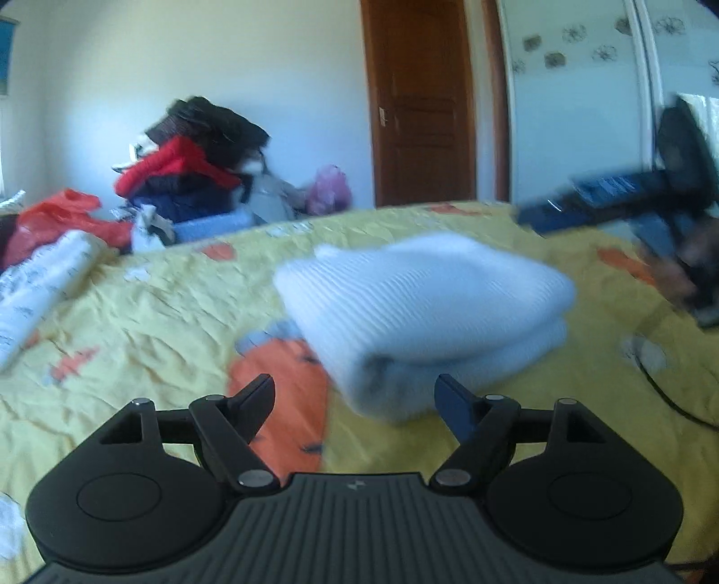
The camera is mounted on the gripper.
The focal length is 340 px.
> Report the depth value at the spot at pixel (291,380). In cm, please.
Close to 25.6cm.
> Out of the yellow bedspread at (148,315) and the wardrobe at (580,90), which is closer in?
It's the yellow bedspread.
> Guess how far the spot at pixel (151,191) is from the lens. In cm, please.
144.3cm.
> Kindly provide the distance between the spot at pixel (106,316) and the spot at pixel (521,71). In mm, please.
1667mm
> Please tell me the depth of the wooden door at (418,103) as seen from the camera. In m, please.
The camera is 2.235m from the wooden door at (418,103).
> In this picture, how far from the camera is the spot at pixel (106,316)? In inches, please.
It's roughly 14.7in from the lens.
